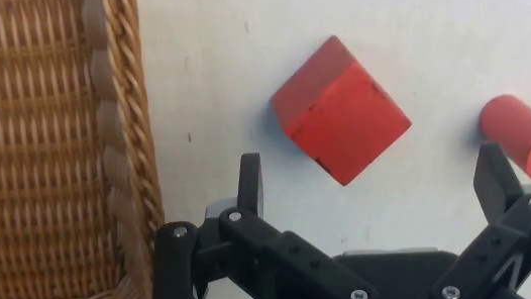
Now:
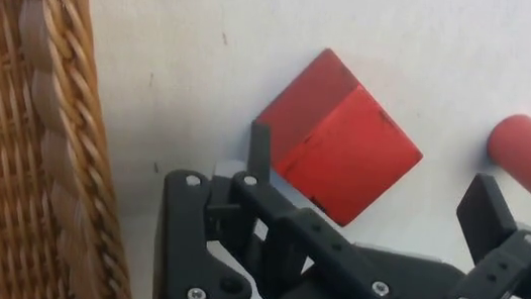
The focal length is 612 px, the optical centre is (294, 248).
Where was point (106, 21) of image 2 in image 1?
[150, 13]
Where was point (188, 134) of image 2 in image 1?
[216, 109]
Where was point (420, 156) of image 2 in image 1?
[409, 123]
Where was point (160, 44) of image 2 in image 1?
[193, 32]
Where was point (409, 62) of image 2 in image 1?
[404, 47]
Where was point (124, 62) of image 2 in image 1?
[164, 46]
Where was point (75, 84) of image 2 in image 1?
[124, 55]
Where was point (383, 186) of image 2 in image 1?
[377, 149]
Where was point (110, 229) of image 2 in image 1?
[150, 176]
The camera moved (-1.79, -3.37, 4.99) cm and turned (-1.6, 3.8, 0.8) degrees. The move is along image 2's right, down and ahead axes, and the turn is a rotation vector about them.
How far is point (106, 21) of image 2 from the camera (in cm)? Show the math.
Same point in image 1: (150, 13)
Lens distortion: small
Without the rotation = (150, 13) rotated by (1.6, -3.8, -0.8) degrees = (101, -9)
Shift in y = -9 - 21 = -30 px
Pixels from centre = -9 - 248 = -257 px
Depth = (focal length · move down - pixels from centre · move ahead) / shift = (612 · (-3.37) - (-257) · 4.99) / (-30) = (-2062.44 - (-1282.43)) / (-30) = -780.01 / (-30) = 26.0 cm
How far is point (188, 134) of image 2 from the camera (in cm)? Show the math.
Same point in image 1: (216, 109)
Lens distortion: small
Without the rotation = (216, 109) rotated by (1.6, -3.8, -0.8) degrees = (172, 91)
Shift in y = 91 - 134 = -43 px
Pixels from centre = 91 - 248 = -157 px
Depth = (focal length · move down - pixels from centre · move ahead) / shift = (612 · (-3.37) - (-157) · 4.99) / (-43) = (-2062.44 - (-783.43)) / (-43) = -1279.01 / (-43) = 29.7 cm
